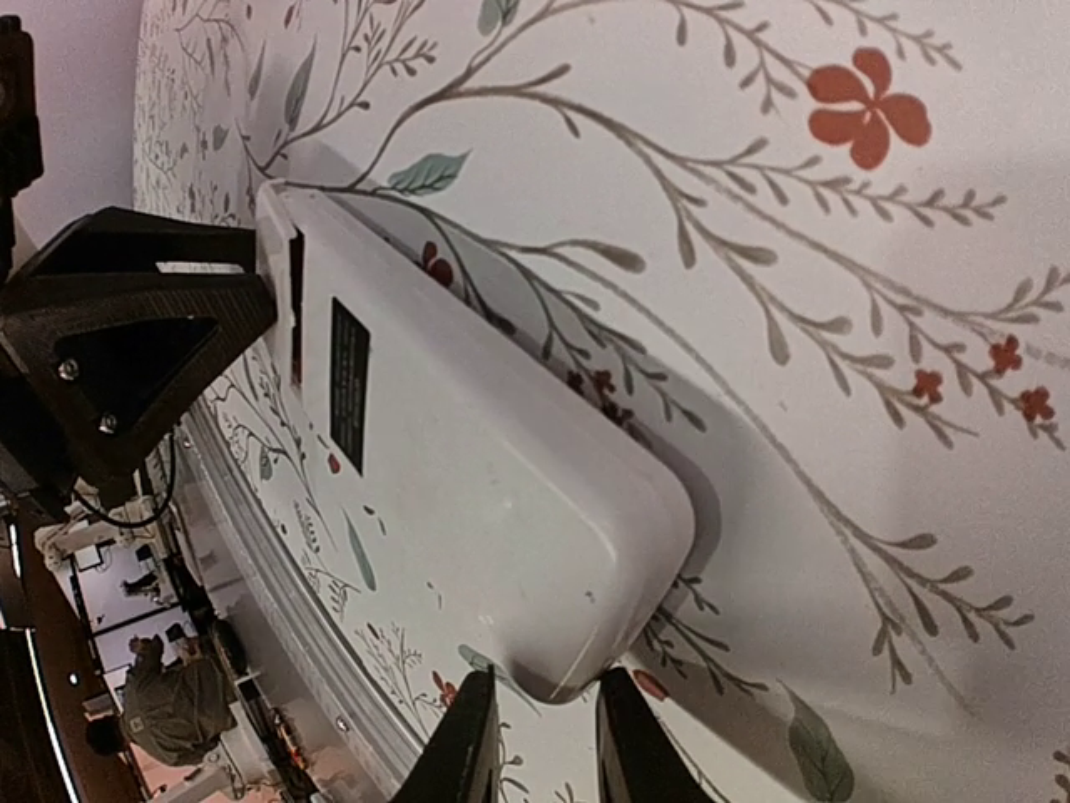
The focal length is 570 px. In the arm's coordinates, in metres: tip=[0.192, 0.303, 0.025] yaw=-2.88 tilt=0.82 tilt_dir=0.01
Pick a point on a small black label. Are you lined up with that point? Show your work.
Small black label: pixel (351, 338)
Going straight down, the gripper lands at: (544, 693)
Gap right in the image ≈ -0.047 m
Gap up in the image ≈ 0.060 m
Image right, in the arm's axes = (cos(yaw), sin(yaw)) = (cos(-2.88), sin(-2.88)) = (-0.966, -0.259)
Image up, in the arm's axes = (-sin(yaw), cos(yaw)) = (0.259, -0.966)
Move = gap right · image right + gap up · image up = -0.047 · (-0.966, -0.259) + 0.060 · (0.259, -0.966) = (0.061, -0.046) m
New position = tip + move = (0.192, 0.303) + (0.061, -0.046) = (0.253, 0.257) m
Distance to move = √(0.061² + (-0.046)²) = 0.076 m
Lined up (within 0.02 m)? 0.076 ≥ 0.02, so no
